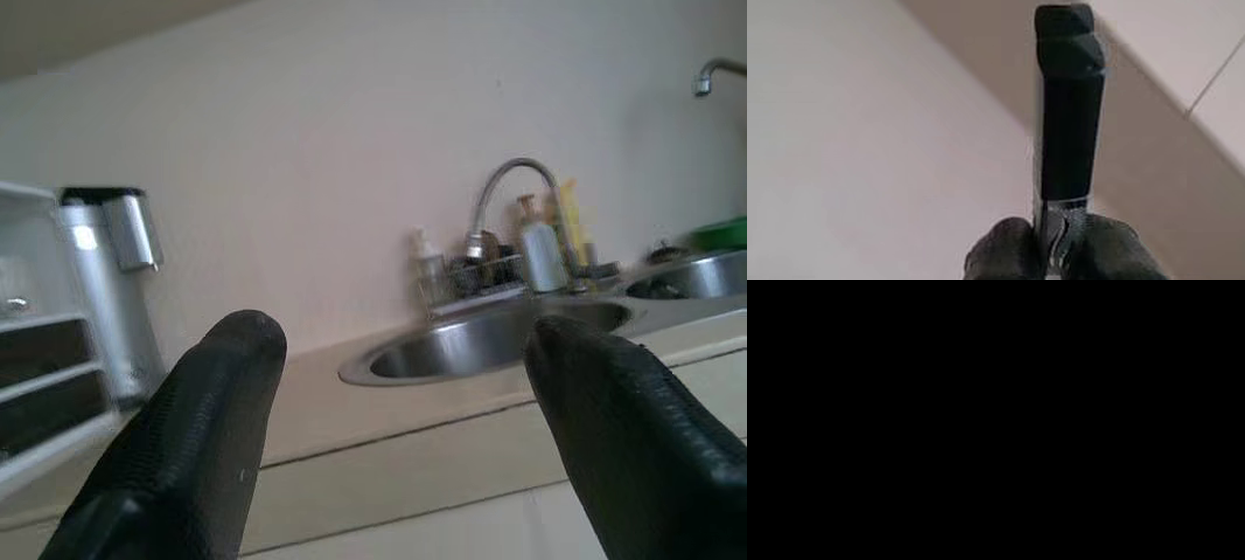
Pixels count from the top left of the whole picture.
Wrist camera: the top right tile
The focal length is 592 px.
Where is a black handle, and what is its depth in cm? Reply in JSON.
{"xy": [1068, 103], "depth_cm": 7.6}
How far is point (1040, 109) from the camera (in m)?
0.078
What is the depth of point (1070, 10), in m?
0.083
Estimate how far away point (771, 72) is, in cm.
95.4
